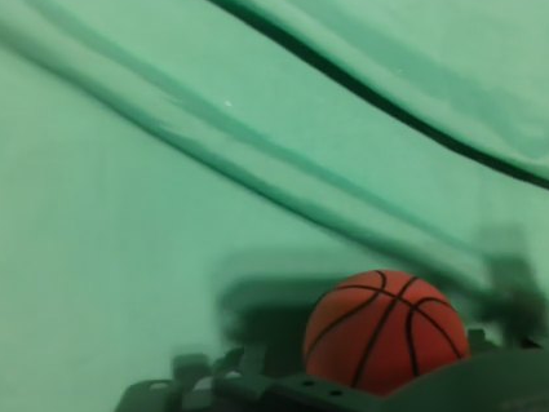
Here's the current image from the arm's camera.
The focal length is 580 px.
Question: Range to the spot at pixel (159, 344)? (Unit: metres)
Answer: ~0.237 m

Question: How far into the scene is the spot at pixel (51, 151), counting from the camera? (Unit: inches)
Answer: ~9.3 in

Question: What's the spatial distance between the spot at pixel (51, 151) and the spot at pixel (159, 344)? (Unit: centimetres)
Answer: ~8.8 cm

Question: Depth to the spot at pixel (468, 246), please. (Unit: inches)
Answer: ~9.7 in

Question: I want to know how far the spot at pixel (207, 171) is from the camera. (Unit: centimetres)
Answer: ~23.9 cm

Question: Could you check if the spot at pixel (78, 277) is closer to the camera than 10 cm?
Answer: no

